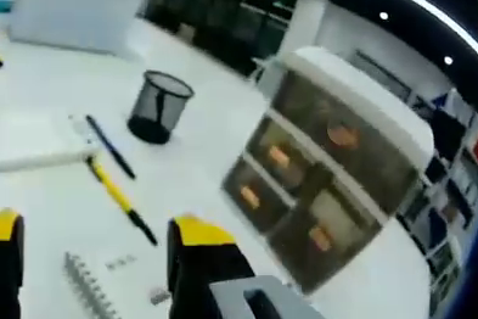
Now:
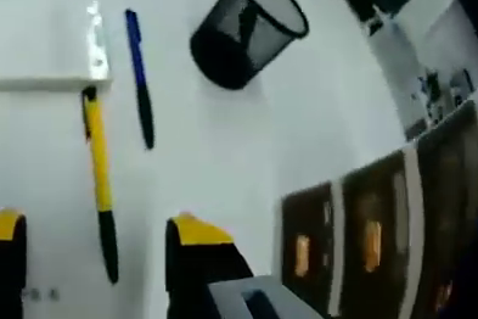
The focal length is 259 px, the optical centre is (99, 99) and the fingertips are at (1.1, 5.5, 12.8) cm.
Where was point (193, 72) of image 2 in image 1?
[136, 140]
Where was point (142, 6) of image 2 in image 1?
[92, 110]
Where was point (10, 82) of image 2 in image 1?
[42, 158]
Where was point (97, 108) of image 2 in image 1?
[99, 167]
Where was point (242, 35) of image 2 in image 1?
[158, 109]
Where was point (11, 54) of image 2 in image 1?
[37, 143]
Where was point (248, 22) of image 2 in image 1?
[160, 100]
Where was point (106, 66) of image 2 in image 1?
[95, 143]
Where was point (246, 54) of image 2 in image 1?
[164, 118]
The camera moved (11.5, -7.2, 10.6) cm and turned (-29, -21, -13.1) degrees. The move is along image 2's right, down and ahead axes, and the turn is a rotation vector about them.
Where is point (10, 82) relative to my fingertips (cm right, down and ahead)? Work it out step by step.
Same point in image 1: (42, 158)
Lens distortion: small
Without the rotation = (42, 158) rotated by (29, 21, 13.1) degrees = (143, 20)
Disparity in x = 143 - 10 = 133 px
Pixels from centre = 143 - 99 = 44 px
Depth = (focal length * move right - pixels from centre * move ahead) / disparity = (259 * 11.5 - 44 * 10.6) / 133 = (2978.5 - 466.4) / 133 = 2512.1 / 133 = 18.9 cm
Right of the camera ≈ -6.8 cm
Down from the camera ≈ -1.3 cm
Offset = (right, down, depth) - fingertips = (-6.8, -1.3, 18.9) - (1.1, 5.5, 12.8) = (-7.9, -6.8, 6.1) cm
If I closed now, would that point be between the fingertips? no
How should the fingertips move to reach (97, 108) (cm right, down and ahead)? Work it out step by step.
Same point in image 1: (99, 167)
Lens distortion: small
Without the rotation = (99, 167) rotated by (29, 21, 13.1) degrees = (199, 43)
Disparity in x = 199 - 97 = 102 px
Pixels from centre = 199 - 99 = 100 px
Depth = (focal length * move right - pixels from centre * move ahead) / disparity = (259 * 11.5 - 100 * 10.6) / 102 = (2978.5 - 1060) / 102 = 1918.5 / 102 = 18.8 cm
Right of the camera = (x - centre x) * depth / focal length = (97 - 99) * 18.8 / 259 = -0.1 cm
Down from the camera = (y - centre y) * depth / focal length = (108 - 99) * 18.8 / 259 = 0.7 cm
Offset = (right, down, depth) - fingertips = (-0.1, 0.7, 18.8) - (1.1, 5.5, 12.8) = (-1.2, -4.8, 6.0) cm
If I closed now, would that point be between the fingertips? no
